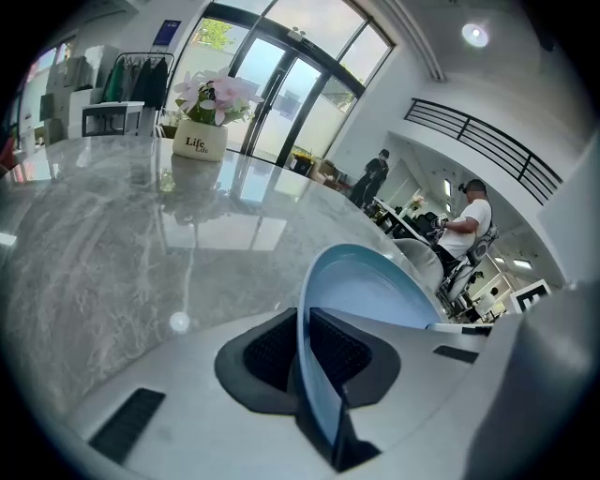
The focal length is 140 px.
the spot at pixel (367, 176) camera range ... 9 ft
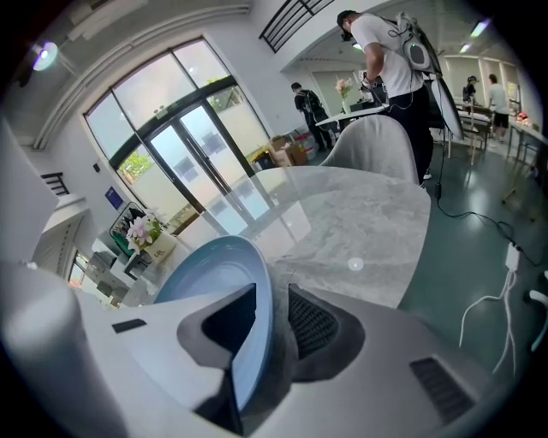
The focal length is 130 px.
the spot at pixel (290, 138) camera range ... 8 ft
